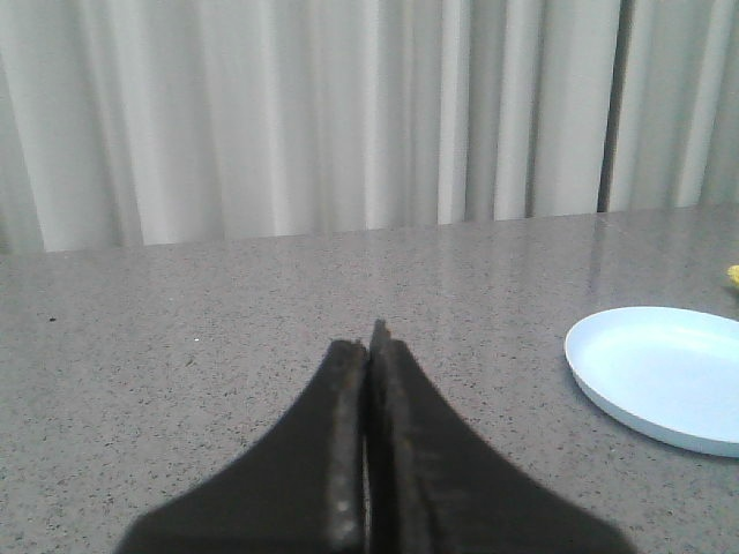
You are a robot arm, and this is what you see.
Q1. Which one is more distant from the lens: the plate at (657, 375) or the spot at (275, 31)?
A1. The spot at (275, 31) is the more distant one.

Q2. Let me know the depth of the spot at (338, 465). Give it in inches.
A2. It's roughly 2.8 in from the lens.

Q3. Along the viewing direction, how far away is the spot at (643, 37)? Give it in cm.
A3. About 77.3 cm.

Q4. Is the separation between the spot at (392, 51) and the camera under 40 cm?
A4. Nope

